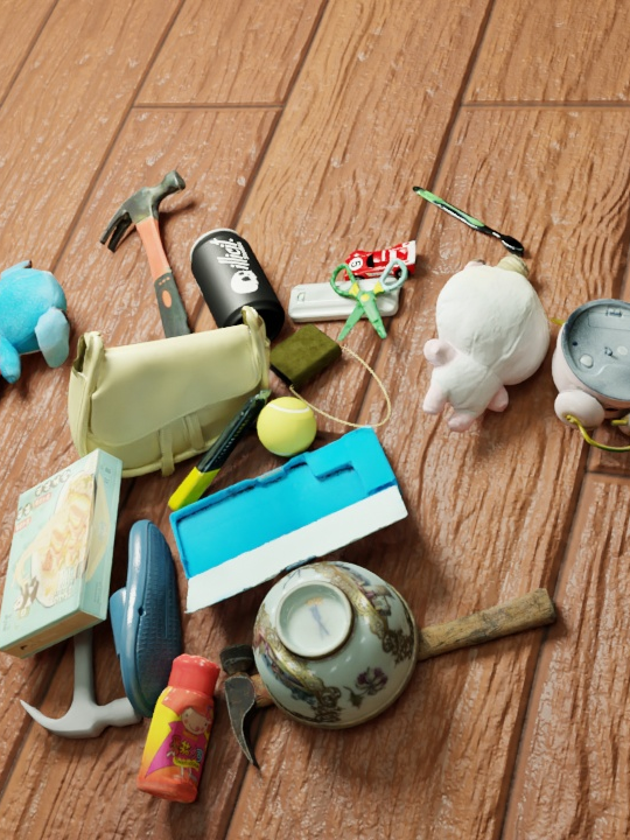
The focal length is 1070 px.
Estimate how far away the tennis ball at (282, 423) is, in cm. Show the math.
Edges: (287, 396), (286, 457)
Real span parallel to the image plane ≈ 6.8 cm
Span in pixels = sqrt((287 - 286)^2 + (457 - 396)^2) = 61 px
Depth = focal length * real span / span in pixels = 1070 * 6.8 / 61 = 119.3 cm
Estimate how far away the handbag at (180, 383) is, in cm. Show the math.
Edges: (68, 386), (269, 386)
Real span parallel to the image plane ≈ 22.3 cm
Span in pixels = 269 - 68 = 201 px
Depth = focal length * real span / span in pixels = 1070 * 22.3 / 201 = 118.7 cm
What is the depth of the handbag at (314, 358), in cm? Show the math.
Edges: (281, 341), (386, 422)
Real span parallel to the image plane ≈ 14.9 cm
Span in pixels = sqrt((386 - 281)^2 + (422 - 341)^2) = 133 px
Depth = focal length * real span / span in pixels = 1070 * 14.9 / 133 = 119.9 cm
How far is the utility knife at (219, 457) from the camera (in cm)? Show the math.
Edges: (267, 389), (175, 510)
Real span parallel to the image plane ≈ 16.9 cm
Span in pixels = sqrt((267 - 175)^2 + (510 - 389)^2) = 152 px
Depth = focal length * real span / span in pixels = 1070 * 16.9 / 152 = 119.0 cm
